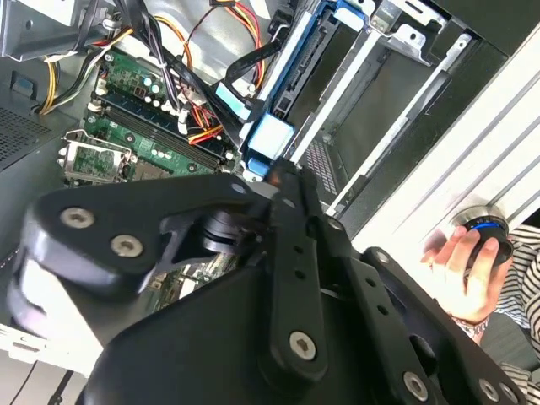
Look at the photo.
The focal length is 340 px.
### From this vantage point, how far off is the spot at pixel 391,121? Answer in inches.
10.1 in, roughly.

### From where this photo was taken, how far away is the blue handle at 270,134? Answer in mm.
Maybe 219 mm.

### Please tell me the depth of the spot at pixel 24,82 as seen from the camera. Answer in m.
I'd estimate 0.351 m.

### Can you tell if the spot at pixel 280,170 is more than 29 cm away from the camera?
no

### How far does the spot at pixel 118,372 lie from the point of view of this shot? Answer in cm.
That's 5.1 cm.

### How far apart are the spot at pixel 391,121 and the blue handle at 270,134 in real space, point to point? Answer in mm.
I get 101 mm.

